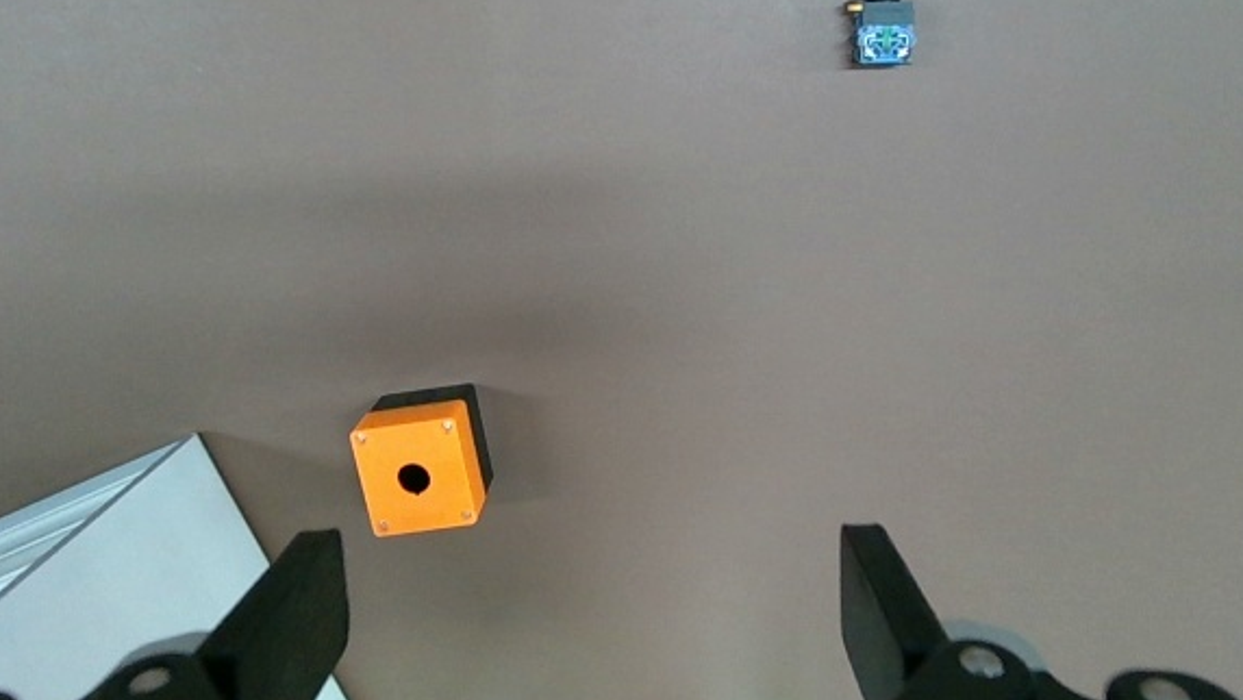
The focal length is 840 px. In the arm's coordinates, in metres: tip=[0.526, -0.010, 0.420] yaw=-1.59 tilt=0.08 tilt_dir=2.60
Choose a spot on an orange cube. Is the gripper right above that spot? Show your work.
Orange cube: at (422, 468)
Where the gripper would land: (650, 209)
Offset right in the picture ≈ -0.156 m
Offset up in the picture ≈ -0.170 m
Picture right, in the arm's axes = (cos(yaw), sin(yaw)) = (cos(-1.59), sin(-1.59)) = (-0.019, -1.000)
Picture up, in the arm's axes = (-sin(yaw), cos(yaw)) = (1.000, -0.019)
Move = offset right × picture right + offset up × picture up = -0.156 × (-0.019, -1.000) + (-0.170) × (1.000, -0.019) = (-0.167, 0.159) m
New position = tip + move = (0.526, -0.010) + (-0.167, 0.159) = (0.359, 0.149) m
Distance to move = √((-0.167)² + 0.159²) = 0.231 m
Lined up (within 0.02 m)? 0.231 ≥ 0.02, so no
